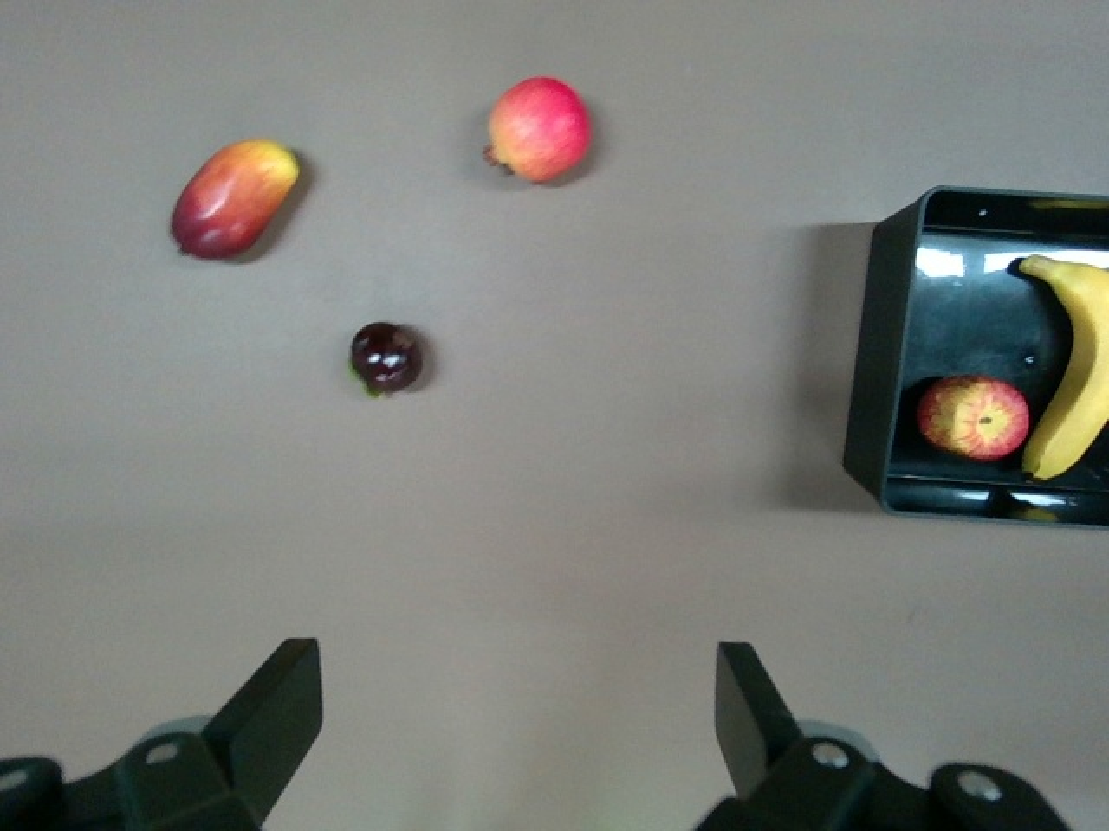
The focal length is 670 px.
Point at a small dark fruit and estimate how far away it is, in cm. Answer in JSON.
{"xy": [387, 359], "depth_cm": 55.3}
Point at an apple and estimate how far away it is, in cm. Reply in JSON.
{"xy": [972, 416], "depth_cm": 52.8}
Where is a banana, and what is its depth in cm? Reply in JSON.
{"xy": [1076, 414], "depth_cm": 55.3}
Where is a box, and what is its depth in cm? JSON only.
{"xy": [948, 303], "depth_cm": 57.9}
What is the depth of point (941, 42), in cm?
55.1
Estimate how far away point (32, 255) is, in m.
0.601
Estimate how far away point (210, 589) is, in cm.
64.4
